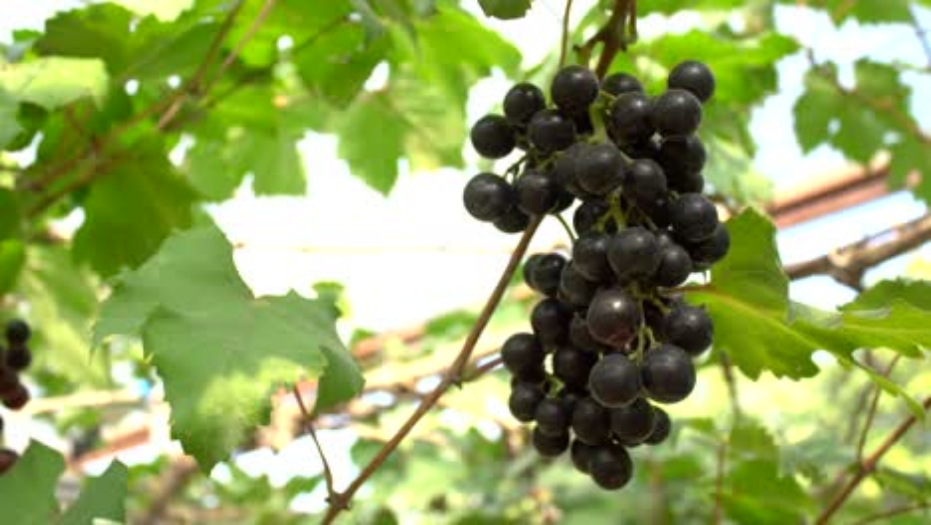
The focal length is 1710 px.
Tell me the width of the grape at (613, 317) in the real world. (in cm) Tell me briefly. The grape at (613, 317): about 2.2 cm.
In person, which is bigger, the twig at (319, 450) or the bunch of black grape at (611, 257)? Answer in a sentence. my pick is the bunch of black grape
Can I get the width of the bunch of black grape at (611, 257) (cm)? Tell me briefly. Maybe 10.2 cm.
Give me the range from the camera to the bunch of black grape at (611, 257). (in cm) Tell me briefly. Roughly 64.3 cm.
